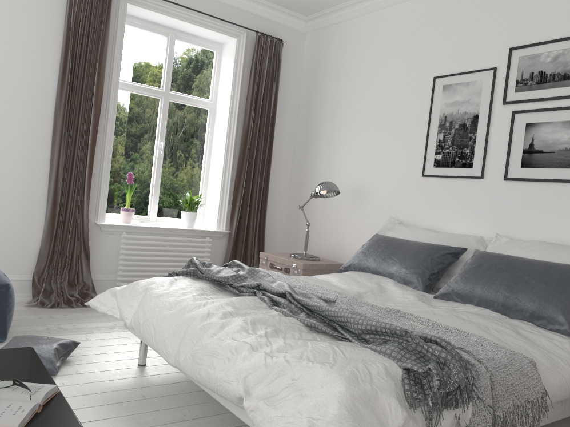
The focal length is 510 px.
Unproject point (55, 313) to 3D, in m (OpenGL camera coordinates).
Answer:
(-1.74, -0.76, -3.84)

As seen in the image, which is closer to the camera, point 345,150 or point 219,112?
point 345,150

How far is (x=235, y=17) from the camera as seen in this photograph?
5015mm

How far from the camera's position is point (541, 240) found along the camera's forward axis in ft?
10.9

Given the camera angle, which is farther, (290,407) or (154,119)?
(154,119)

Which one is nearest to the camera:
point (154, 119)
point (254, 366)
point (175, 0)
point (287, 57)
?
point (254, 366)

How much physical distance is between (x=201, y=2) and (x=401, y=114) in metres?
2.16

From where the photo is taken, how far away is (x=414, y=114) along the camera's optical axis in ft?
13.9

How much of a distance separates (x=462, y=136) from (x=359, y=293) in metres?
1.57

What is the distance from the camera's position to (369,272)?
359cm

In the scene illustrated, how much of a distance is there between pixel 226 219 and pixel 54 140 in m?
1.77

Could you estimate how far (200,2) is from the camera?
4.78m

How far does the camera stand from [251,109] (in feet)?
16.7

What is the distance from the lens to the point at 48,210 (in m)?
4.11

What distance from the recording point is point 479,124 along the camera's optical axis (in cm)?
374

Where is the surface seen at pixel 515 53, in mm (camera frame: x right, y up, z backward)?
(1614, 1119, -3560)

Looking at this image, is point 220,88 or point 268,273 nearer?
point 268,273

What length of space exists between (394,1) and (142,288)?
335cm

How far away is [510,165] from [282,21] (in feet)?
9.61

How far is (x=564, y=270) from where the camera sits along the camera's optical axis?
2.72 metres

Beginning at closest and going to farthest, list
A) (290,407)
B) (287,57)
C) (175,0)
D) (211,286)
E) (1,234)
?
(290,407) < (211,286) < (1,234) < (175,0) < (287,57)

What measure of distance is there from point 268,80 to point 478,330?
11.8ft

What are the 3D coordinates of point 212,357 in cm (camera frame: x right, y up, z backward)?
(-28, -56, -195)
